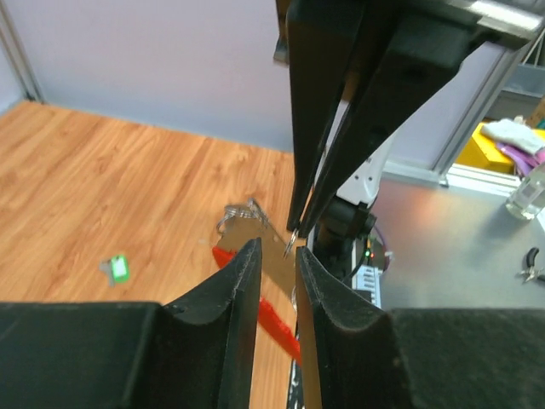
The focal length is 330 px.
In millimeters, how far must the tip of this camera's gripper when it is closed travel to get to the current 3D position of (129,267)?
450

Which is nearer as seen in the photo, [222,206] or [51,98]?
[222,206]

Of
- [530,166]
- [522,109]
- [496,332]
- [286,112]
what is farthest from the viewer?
[522,109]

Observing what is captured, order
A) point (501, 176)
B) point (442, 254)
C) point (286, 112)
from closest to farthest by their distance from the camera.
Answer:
point (442, 254)
point (286, 112)
point (501, 176)

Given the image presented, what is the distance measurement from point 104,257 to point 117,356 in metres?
0.57

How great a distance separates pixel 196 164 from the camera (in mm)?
710

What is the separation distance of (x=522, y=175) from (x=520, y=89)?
4.550ft

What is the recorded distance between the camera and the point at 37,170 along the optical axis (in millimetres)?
636

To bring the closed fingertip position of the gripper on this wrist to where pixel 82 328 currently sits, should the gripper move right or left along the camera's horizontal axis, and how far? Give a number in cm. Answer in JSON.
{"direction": "left", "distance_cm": 1.9}

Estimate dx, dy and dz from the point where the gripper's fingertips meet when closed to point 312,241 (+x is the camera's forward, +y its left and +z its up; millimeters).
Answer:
(457, -63, -43)

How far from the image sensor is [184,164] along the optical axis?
2.312ft

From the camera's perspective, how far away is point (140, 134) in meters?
0.76

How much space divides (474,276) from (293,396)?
40.3 centimetres

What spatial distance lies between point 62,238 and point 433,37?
0.61 m

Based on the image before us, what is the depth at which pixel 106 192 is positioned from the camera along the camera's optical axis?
0.62 meters

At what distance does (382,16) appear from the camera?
98mm

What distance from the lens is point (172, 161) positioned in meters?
0.71

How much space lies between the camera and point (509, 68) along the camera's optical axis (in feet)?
2.04

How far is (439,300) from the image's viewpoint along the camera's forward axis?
56.2cm

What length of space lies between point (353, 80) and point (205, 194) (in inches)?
21.93

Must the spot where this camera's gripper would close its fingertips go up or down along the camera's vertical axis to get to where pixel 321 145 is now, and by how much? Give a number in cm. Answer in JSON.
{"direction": "up", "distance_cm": 4.5}

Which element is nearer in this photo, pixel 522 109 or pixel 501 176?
pixel 501 176

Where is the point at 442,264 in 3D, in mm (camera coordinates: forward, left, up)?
(616, -307, -106)

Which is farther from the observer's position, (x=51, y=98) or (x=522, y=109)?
(x=522, y=109)

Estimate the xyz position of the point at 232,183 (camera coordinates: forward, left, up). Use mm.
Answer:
(685, 94, 49)

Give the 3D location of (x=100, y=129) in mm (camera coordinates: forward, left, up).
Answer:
(745, 401, 175)

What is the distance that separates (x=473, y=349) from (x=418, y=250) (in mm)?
653
